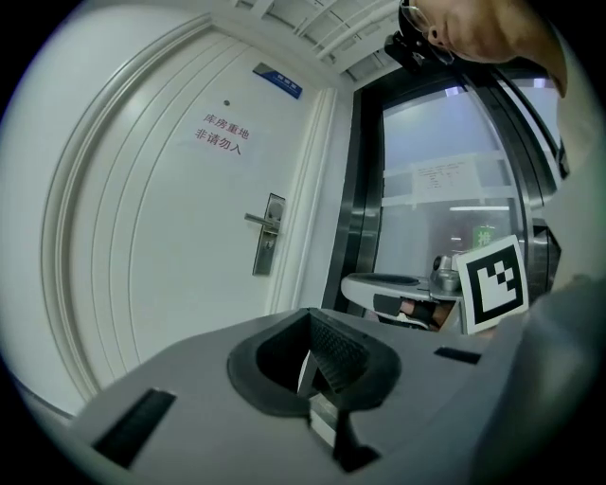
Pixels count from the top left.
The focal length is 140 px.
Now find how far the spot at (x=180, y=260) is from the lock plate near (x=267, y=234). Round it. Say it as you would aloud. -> thirty-two centimetres
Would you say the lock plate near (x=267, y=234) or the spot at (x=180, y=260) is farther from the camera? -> the lock plate near (x=267, y=234)
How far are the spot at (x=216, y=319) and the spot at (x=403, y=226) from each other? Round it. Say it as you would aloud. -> ninety-one centimetres
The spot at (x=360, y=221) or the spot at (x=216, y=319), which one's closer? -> the spot at (x=216, y=319)
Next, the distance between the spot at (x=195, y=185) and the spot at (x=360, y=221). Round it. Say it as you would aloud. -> seventy-seven centimetres
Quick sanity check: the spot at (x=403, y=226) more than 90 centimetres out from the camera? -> no
